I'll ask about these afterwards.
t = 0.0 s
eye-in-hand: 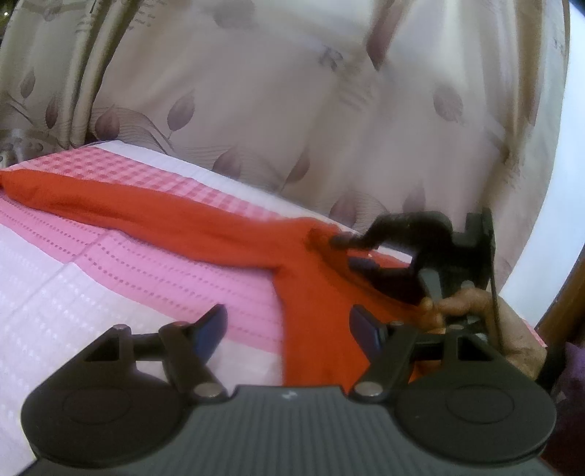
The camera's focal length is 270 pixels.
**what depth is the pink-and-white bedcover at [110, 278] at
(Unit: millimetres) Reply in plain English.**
From the viewpoint of this photo, the pink-and-white bedcover at [110, 278] is 171 millimeters away.

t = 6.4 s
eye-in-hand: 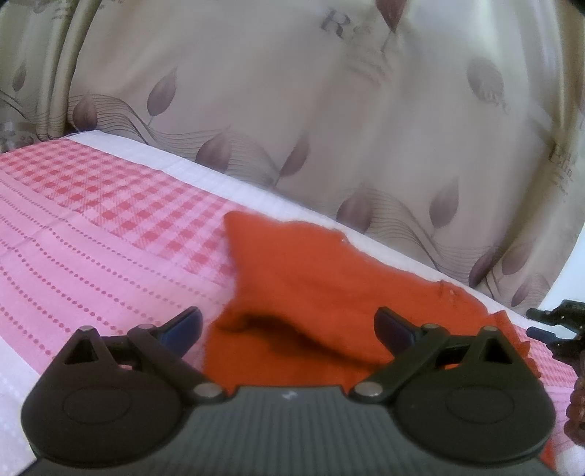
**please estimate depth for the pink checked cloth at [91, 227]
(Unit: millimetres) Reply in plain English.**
Seen from the camera, the pink checked cloth at [91, 227] lies at a depth of 190 millimeters.

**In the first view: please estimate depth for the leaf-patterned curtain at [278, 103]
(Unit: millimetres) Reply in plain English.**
Relative to the camera, the leaf-patterned curtain at [278, 103] sits at a depth of 456 millimeters.

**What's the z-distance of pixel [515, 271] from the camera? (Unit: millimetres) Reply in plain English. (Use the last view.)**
Along the camera's viewing axis, pixel [515, 271] is 390 millimeters out.

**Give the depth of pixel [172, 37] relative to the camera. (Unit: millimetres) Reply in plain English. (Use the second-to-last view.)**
Looking through the camera, pixel [172, 37] is about 371 millimeters away.

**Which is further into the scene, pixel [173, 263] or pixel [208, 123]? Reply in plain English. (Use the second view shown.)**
Comparing pixel [173, 263] with pixel [208, 123], the object at greater depth is pixel [208, 123].

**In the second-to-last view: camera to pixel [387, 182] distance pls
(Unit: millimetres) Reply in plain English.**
Seen from the camera, pixel [387, 182] lies at a depth of 512 millimeters.

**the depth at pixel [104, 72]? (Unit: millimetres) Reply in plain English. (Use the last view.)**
Pixel [104, 72] has a depth from the camera of 321 millimeters.

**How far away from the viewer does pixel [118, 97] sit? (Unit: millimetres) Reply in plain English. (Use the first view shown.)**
The distance from the camera to pixel [118, 97] is 401 millimeters.

